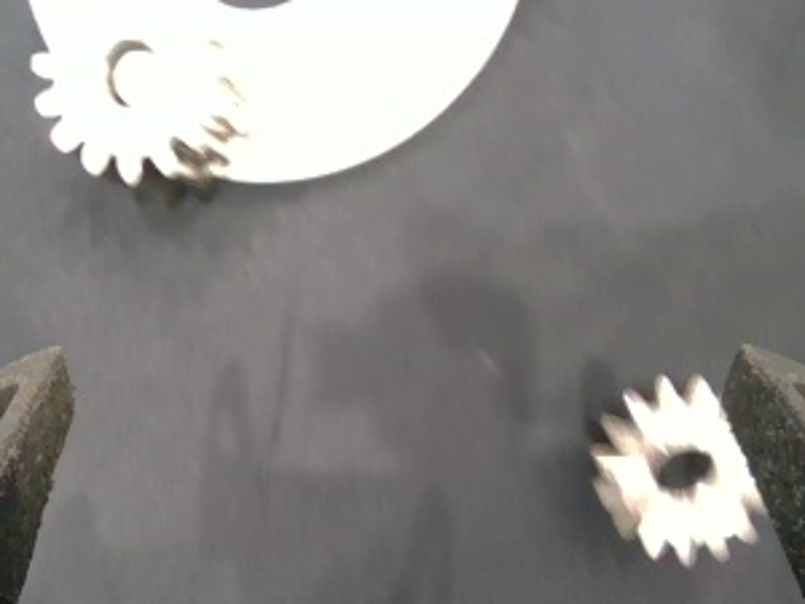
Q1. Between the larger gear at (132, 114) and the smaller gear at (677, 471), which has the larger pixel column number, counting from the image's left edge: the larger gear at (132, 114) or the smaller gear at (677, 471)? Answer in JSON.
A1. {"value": "the smaller gear"}

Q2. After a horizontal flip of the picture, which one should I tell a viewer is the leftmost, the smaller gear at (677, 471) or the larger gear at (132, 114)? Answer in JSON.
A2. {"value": "the smaller gear"}

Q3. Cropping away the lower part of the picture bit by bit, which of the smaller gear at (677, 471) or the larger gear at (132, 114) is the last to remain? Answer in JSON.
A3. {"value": "the larger gear"}

